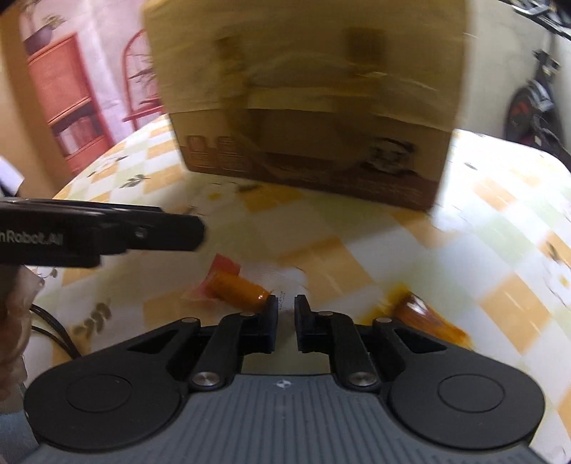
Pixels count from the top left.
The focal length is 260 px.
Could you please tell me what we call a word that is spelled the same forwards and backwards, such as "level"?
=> Such a word is called a palindrome.
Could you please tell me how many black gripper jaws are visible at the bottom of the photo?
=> Two jaws
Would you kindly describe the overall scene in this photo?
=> A black gripper reaches over a surface covered with a patterned cloth in pale and orange squares with floral designs. Two small colorful items that look like wrapped packets lie on the cloth, and a large brown cardboard box stands behind them. The background is blurry, with something reddish on the left and a dark object like part of a bicycle on the right.
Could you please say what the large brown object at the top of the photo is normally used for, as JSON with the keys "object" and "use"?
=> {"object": "cardboard box", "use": "storing, packing or shipping things"}
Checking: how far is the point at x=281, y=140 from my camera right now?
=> 22.6 cm
